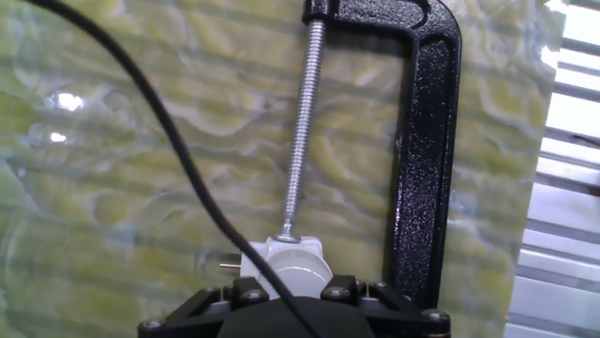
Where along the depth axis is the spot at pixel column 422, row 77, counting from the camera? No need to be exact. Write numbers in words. Thirty-four centimetres
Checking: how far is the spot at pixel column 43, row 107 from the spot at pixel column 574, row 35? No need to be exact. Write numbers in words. Forty-four centimetres
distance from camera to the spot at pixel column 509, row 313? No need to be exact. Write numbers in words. Thirty-five centimetres
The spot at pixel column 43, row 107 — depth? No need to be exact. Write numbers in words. Thirty-four centimetres
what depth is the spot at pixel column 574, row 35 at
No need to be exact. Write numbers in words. Thirty-six centimetres
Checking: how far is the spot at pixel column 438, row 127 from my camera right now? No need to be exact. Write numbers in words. Thirty-four centimetres
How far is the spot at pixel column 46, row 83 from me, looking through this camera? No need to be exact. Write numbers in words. Thirty-five centimetres
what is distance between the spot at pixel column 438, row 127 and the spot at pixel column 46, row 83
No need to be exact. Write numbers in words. Thirty-two centimetres
